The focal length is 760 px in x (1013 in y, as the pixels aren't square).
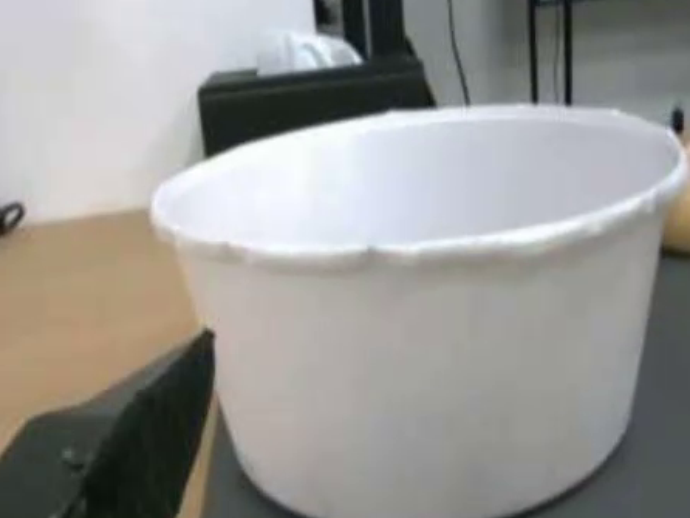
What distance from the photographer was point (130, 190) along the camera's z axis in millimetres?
795

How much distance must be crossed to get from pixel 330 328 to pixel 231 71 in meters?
0.55

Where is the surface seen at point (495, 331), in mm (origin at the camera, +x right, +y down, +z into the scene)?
(49, 18, 240)

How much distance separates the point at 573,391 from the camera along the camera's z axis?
26.2cm

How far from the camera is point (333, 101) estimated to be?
0.67m

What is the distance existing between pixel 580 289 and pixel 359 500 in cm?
9.7

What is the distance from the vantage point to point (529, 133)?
0.40 metres

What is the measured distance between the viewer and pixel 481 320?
0.780 feet

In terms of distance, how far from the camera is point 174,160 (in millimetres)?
792

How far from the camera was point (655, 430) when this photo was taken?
31.3cm

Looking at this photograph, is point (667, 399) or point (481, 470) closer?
point (481, 470)

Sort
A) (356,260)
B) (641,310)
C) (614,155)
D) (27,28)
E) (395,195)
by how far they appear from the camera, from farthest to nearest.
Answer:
1. (27,28)
2. (395,195)
3. (614,155)
4. (641,310)
5. (356,260)

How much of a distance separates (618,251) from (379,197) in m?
0.20

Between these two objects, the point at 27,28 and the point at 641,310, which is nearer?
the point at 641,310

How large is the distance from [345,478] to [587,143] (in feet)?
0.63

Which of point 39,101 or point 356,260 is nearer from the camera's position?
point 356,260

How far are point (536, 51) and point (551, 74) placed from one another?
23.4cm

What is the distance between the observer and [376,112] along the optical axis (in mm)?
678

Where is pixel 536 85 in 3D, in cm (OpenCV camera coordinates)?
(71.0, -47.7, 276.8)

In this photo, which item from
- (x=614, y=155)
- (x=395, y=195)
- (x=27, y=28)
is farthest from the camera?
(x=27, y=28)

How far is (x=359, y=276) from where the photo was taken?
234 millimetres

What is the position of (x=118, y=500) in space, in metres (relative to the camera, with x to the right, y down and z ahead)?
(-0.028, 0.023, 0.096)

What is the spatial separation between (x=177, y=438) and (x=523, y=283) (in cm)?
14.8
